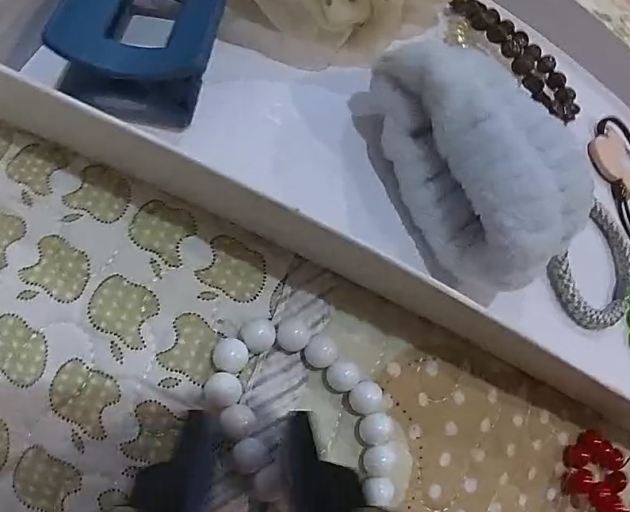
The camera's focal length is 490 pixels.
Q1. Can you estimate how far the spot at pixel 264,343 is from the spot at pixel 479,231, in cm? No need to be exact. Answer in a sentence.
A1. The distance separating the spot at pixel 479,231 and the spot at pixel 264,343 is roughly 7 cm.

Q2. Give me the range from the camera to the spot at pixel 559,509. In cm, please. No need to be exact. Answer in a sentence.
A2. The spot at pixel 559,509 has a depth from the camera of 15 cm.

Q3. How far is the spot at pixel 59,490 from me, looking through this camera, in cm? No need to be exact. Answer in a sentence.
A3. Along the camera's viewing axis, the spot at pixel 59,490 is 10 cm out.

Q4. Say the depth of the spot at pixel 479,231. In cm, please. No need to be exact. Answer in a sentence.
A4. Seen from the camera, the spot at pixel 479,231 lies at a depth of 14 cm.

